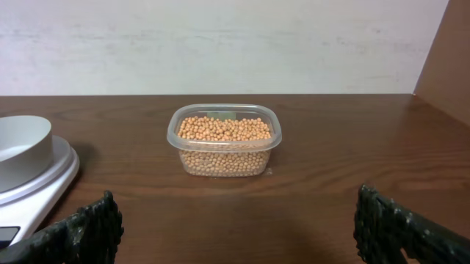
If a printed copy of the photo were rotated by 180 degrees twice, where would the scale at (28, 201) be, right or left?
[A] right [B] left

[B]

Which side of the bowl at (25, 129) would you tap to send it away from the middle of the picture, right or left?
[A] right [B] left

[A]

If this photo were printed as a transparency, would the scale at (28, 201) appear on the right or left when viewed face-down?
[A] right [B] left

[A]

